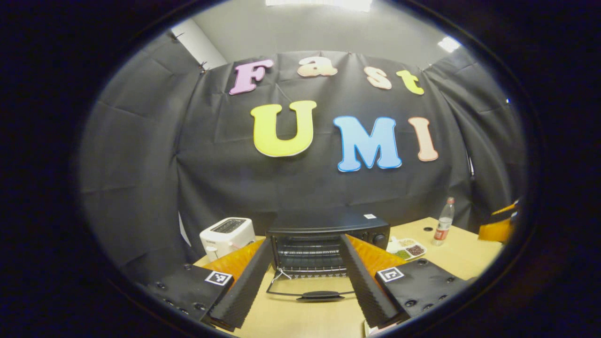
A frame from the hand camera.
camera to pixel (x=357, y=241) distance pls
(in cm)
12.4cm
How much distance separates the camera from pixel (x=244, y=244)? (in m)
0.446m
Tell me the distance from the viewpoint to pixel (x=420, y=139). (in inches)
26.5in
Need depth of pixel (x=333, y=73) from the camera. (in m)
0.743m
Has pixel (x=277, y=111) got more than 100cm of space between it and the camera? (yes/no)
no
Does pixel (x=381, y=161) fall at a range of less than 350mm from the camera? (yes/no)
no
